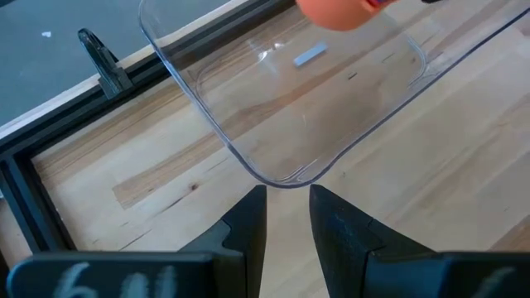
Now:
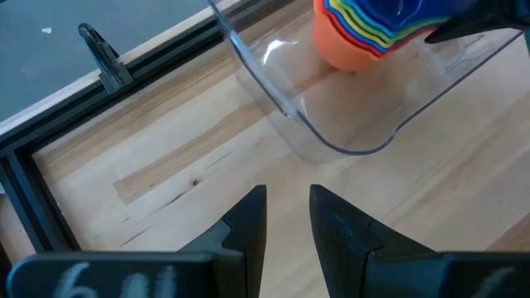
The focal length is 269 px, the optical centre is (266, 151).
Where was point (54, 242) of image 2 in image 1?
[52, 246]
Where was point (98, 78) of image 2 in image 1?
[98, 82]
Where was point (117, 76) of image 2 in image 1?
[116, 81]
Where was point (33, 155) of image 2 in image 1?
[32, 159]
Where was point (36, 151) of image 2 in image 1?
[35, 155]
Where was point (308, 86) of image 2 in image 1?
[306, 90]
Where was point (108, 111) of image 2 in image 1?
[107, 115]
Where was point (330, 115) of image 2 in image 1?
[328, 119]
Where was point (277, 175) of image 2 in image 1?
[276, 179]
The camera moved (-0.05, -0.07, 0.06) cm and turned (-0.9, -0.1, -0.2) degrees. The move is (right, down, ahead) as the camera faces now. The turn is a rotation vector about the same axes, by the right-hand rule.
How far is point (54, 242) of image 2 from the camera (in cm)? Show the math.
Same point in image 1: (52, 246)
Lens distortion: small
With the camera's turn undone = (52, 246) rotated by (0.9, 0.1, 0.2) degrees = (54, 240)
Disparity in y = 240 - 242 = -2 px, too small to triangulate
Estimated depth ≈ 22.5 cm
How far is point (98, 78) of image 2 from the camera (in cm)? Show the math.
Same point in image 1: (98, 82)
Lens distortion: small
With the camera's turn undone = (98, 82) rotated by (0.9, 0.1, 0.2) degrees = (98, 77)
Disparity in y = 77 - 78 = -1 px, too small to triangulate
Estimated depth ≈ 25.0 cm
